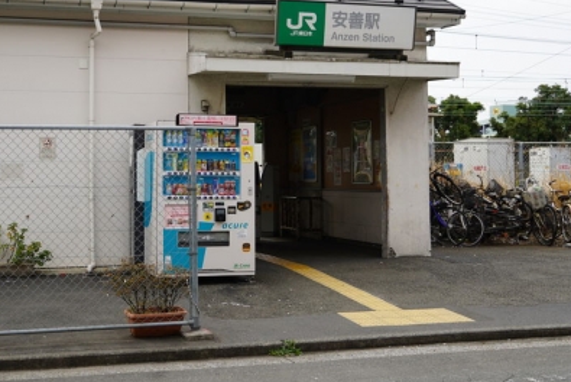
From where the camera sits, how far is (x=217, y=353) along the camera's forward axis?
7541mm

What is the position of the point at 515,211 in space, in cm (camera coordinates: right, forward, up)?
(461, 1645, -41)

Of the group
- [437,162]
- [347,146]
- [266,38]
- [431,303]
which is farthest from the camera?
[437,162]

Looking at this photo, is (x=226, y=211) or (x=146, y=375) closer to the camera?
(x=146, y=375)

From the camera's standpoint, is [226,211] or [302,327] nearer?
[302,327]

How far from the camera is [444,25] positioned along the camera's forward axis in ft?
44.8

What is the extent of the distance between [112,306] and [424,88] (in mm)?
7041

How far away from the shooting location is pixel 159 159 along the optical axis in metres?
10.4

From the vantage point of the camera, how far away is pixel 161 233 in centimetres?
1047

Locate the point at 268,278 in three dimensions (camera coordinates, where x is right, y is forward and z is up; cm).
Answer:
(-26, 1162, -127)

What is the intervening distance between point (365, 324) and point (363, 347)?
2.27 feet

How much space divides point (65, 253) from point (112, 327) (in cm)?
414

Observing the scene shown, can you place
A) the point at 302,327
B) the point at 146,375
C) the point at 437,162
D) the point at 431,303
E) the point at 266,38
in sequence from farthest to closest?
the point at 437,162
the point at 266,38
the point at 431,303
the point at 302,327
the point at 146,375

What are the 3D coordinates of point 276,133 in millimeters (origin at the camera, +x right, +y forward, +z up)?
(-206, 18327, 1329)

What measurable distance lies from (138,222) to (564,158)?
1555 cm

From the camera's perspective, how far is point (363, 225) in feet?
50.3

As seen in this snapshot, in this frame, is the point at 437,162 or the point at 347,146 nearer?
the point at 347,146

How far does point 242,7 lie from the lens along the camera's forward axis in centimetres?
1229

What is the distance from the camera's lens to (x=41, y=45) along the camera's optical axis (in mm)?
11452

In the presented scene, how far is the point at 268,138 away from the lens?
1827cm

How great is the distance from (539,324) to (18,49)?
26.1 ft

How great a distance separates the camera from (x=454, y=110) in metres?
67.0

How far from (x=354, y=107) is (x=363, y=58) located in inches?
85.5
